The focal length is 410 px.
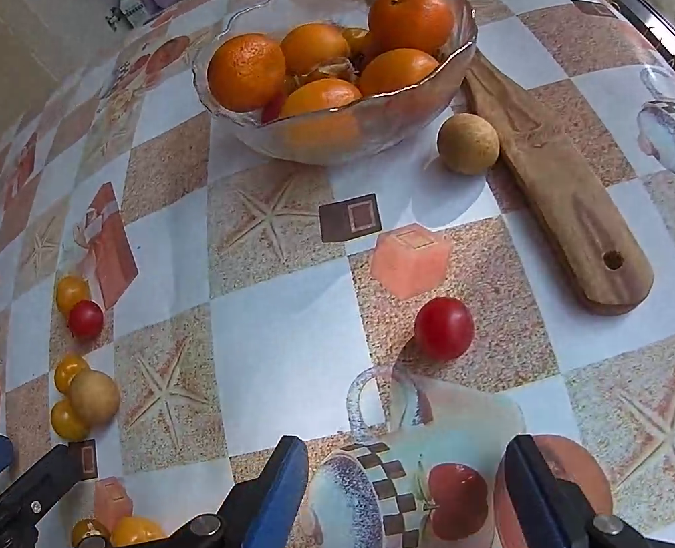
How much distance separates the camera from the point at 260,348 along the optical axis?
0.157 meters

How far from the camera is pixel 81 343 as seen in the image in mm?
192

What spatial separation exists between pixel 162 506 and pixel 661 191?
24.8 centimetres

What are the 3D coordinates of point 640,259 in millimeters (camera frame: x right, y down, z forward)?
(107, -10, 118)

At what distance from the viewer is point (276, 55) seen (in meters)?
0.162

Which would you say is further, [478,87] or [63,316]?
[63,316]

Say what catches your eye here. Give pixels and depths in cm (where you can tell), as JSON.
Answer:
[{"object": "wooden board", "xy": [569, 198], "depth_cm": 13.5}, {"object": "glass bowl", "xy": [342, 135]}, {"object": "longan", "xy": [467, 144], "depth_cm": 14.7}, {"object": "lone red tomato", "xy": [444, 327], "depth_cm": 12.3}]

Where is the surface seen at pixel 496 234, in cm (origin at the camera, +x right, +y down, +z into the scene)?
(6.0, -1.6, 14.8)

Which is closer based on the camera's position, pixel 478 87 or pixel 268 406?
pixel 268 406

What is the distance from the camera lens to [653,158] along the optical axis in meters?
0.134

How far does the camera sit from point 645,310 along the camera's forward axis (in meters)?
0.117

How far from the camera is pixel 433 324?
0.125m

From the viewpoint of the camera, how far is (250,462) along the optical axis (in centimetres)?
13.9

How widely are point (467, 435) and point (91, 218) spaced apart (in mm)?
247

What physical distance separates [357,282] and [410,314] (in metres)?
0.024

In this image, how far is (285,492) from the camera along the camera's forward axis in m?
0.094

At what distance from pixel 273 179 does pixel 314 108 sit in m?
0.046

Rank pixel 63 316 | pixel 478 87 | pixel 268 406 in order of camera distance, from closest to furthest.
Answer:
pixel 268 406
pixel 478 87
pixel 63 316
